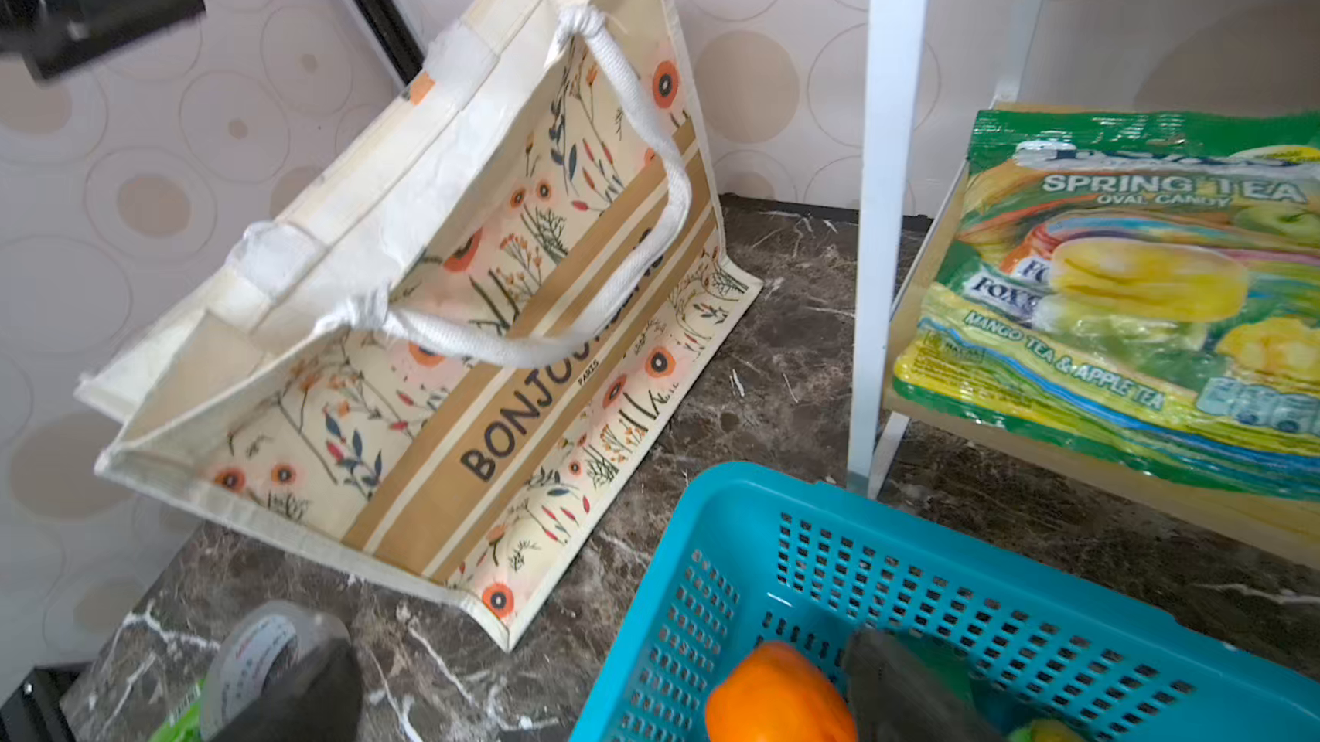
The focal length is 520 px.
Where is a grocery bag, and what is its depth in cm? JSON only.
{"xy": [406, 396], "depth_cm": 28.2}
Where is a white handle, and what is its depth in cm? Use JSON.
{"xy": [365, 313], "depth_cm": 21.9}
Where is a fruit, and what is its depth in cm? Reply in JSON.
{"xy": [782, 731], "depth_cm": 24.8}
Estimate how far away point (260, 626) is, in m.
0.416
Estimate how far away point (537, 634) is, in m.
0.383
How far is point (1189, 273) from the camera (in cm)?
17.9
